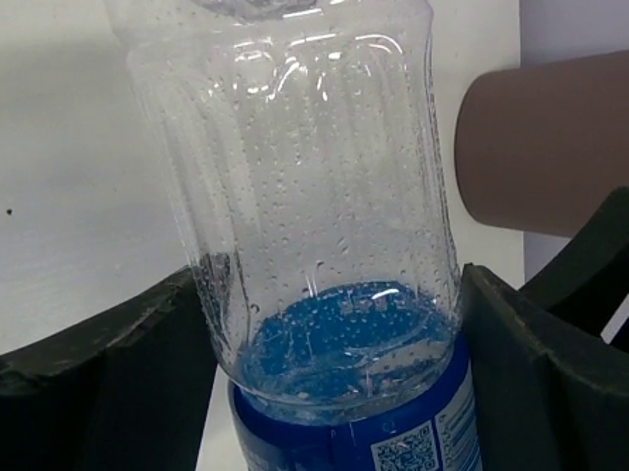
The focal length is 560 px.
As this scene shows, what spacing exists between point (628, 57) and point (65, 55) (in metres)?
0.404

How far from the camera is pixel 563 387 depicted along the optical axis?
70mm

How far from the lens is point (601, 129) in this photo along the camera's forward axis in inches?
16.03

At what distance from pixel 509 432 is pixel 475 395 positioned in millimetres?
29

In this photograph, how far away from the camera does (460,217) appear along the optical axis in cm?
52.6

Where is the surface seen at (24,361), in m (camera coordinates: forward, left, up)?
(0.082, 0.041, -0.018)

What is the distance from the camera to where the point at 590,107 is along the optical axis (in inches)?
16.37

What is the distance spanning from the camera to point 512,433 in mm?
94

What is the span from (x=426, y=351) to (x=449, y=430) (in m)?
0.019

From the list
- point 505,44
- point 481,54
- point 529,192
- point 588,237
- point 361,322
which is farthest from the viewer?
point 505,44

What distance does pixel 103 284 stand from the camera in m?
0.277

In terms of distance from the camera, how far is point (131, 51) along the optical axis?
0.268 meters

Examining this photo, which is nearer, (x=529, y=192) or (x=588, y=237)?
(x=588, y=237)

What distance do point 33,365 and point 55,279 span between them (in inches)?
7.79

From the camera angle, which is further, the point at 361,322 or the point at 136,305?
the point at 361,322

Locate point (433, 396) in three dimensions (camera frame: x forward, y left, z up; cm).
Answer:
(12.5, -2.7, -3.6)

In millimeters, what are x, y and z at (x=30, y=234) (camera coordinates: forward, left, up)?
(251, 122, 1)

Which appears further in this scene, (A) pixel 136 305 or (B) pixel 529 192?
(B) pixel 529 192

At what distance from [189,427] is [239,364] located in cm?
2.0

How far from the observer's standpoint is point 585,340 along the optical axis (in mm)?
88

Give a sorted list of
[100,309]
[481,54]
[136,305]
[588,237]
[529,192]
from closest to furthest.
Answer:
[136,305] → [588,237] → [100,309] → [529,192] → [481,54]

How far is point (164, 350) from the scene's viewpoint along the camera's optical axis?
0.106 m

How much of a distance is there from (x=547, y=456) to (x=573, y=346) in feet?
0.059
